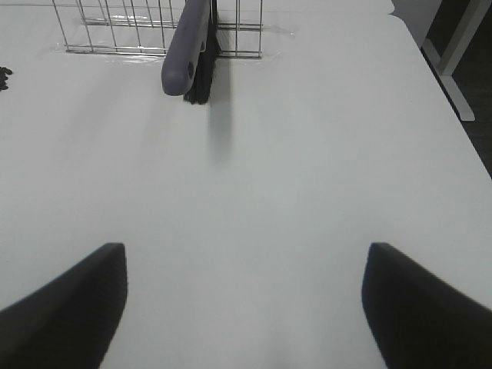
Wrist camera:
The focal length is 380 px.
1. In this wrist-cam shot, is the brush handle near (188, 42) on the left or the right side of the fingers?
It's left for the brush handle near (188, 42).
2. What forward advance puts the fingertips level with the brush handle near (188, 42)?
About 30.2 centimetres.
